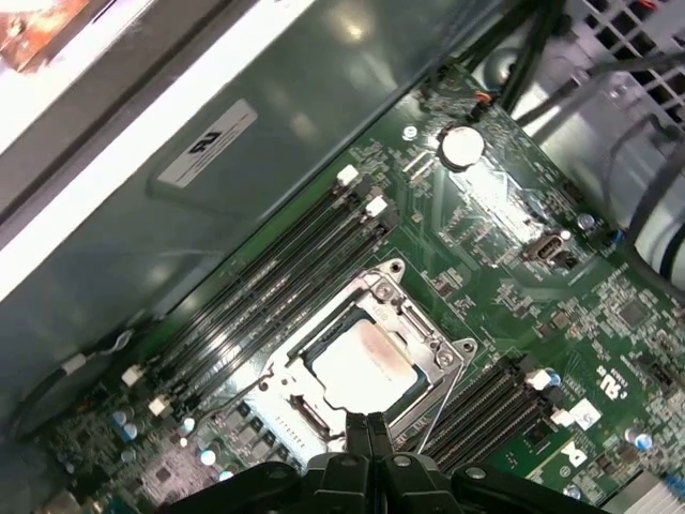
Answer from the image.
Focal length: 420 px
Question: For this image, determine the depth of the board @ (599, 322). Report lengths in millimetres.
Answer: approx. 216 millimetres

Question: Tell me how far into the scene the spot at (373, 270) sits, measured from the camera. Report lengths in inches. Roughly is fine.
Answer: approx. 9 inches

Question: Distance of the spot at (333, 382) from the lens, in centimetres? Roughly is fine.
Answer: approx. 22 centimetres

